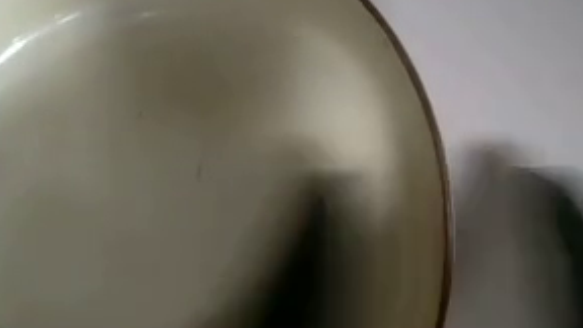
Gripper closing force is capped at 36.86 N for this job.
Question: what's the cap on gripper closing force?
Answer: 36.86 N

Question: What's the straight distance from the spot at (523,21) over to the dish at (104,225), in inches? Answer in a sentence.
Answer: The vector from the spot at (523,21) to the dish at (104,225) has a length of 4.8 inches.

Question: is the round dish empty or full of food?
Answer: looks empty

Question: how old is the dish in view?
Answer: Can't tell the dish's age from a photo.

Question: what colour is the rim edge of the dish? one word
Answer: brown

